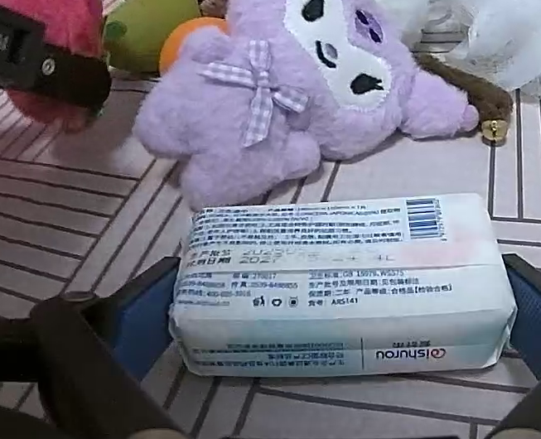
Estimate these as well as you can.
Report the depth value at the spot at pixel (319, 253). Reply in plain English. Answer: The depth at the spot at pixel (319, 253) is 13.4 cm.
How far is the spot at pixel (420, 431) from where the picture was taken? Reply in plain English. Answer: The distance between the lens and the spot at pixel (420, 431) is 13.6 cm.
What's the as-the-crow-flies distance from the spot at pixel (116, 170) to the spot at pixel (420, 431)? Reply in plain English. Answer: The straight-line distance between the spot at pixel (116, 170) and the spot at pixel (420, 431) is 15.5 cm.
